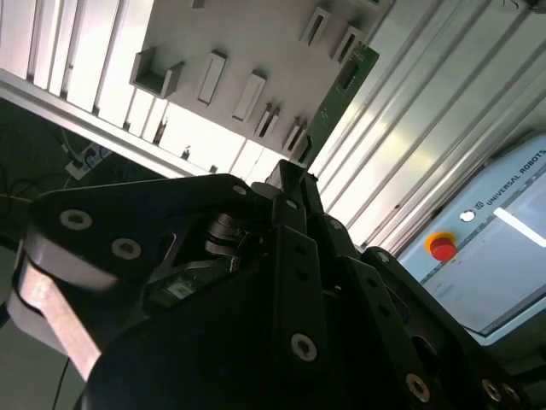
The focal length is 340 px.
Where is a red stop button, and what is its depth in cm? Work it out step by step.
Pixel: (442, 248)
Opposite edges: (432, 254), (454, 243)
Size in the image = sqrt((454 - 432)**2 + (254 - 243)**2) = 25 px
True size ~ 2.9 cm
Depth = focal length * true size / size in the image = 340 * 2.9 / 25 = 39.4 cm
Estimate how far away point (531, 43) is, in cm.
33.8
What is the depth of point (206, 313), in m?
0.07
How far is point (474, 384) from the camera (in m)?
0.08
